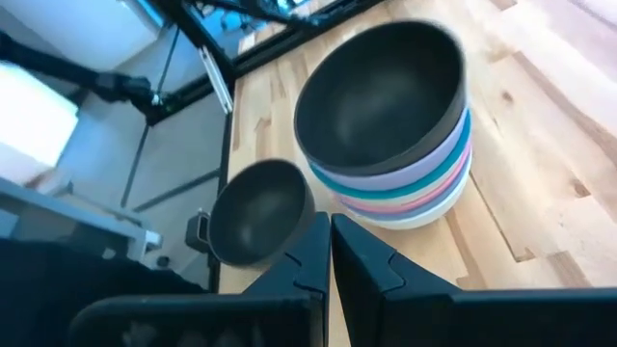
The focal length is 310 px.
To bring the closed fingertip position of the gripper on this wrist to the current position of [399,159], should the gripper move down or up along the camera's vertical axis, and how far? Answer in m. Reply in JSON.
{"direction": "up", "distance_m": 0.028}

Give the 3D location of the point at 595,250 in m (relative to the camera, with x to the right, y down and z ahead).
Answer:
(0.257, 0.069, 0.279)

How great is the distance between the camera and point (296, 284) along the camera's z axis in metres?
0.060

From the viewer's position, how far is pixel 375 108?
1.043 feet

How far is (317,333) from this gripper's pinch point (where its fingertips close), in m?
0.074

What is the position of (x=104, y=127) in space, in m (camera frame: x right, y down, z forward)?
(-2.196, -0.487, 3.347)

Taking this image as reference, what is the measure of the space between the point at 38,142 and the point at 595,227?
14.787 ft

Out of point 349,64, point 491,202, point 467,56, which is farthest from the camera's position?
point 467,56

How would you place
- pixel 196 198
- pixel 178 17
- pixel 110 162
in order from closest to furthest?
1. pixel 178 17
2. pixel 196 198
3. pixel 110 162

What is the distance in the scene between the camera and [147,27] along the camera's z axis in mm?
3665

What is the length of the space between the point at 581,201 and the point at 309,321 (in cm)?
37.9

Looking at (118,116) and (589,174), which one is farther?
(118,116)

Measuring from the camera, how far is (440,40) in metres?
0.249

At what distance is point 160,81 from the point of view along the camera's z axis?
320.0cm

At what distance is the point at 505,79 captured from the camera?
0.420 meters

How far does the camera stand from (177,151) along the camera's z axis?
2387mm

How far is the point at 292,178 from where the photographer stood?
0.422 metres

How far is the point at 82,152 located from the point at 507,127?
391.9 cm

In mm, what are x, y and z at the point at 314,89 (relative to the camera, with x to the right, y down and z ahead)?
(6, -81, 302)

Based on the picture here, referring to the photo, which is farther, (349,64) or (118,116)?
(118,116)

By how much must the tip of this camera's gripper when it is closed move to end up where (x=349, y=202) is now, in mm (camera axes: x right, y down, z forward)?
(27, 9, 181)

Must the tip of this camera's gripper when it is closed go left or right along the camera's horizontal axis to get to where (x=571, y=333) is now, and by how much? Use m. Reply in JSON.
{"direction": "right", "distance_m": 0.020}

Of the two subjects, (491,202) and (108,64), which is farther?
(108,64)

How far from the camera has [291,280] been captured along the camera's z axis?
6.2cm

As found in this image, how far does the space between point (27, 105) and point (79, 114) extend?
1.881 ft

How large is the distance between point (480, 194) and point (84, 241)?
1265 millimetres

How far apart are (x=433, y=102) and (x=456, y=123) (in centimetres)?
5.3
